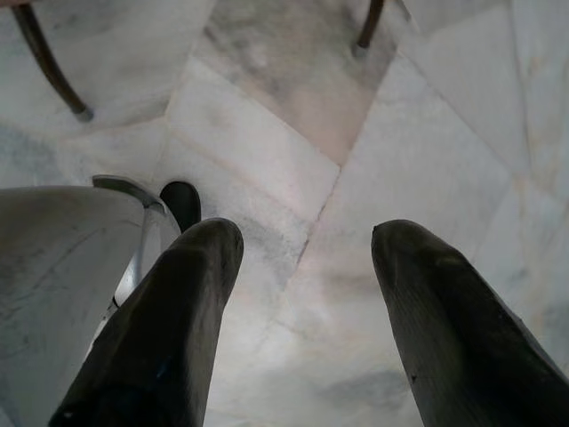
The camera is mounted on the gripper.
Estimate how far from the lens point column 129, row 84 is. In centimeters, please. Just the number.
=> 57.6
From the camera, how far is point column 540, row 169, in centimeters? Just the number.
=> 71.6
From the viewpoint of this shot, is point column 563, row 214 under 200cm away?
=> Yes
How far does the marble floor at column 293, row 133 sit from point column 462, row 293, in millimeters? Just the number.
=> 583
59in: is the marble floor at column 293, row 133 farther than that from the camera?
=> No
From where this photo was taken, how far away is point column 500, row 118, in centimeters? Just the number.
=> 69.1
